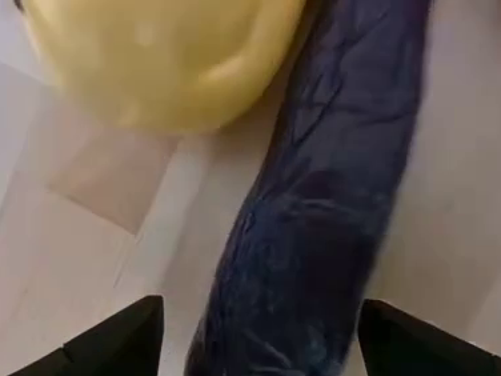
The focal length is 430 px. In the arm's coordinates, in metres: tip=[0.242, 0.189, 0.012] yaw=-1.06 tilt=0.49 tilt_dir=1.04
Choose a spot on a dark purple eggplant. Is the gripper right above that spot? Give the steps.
Dark purple eggplant: at (307, 254)
Where the gripper would land: (263, 320)
Gap right in the image ≈ 0.011 m
Gap up in the image ≈ 0.016 m
Image right, in the arm's axes = (cos(yaw), sin(yaw)) = (cos(-1.06), sin(-1.06)) = (0.489, -0.872)
Image up, in the arm's axes = (-sin(yaw), cos(yaw)) = (0.872, 0.489)
Move = gap right · image right + gap up · image up = 0.011 · (0.489, -0.872) + 0.016 · (0.872, 0.489) = (0.019, -0.002) m
Goal = tip + move = (0.242, 0.189) + (0.019, -0.002) = (0.261, 0.187) m
Distance to move = √(0.019² + (-0.002)²) = 0.019 m
Lined up (within 0.02 m)? 0.019 < 0.02, so yes
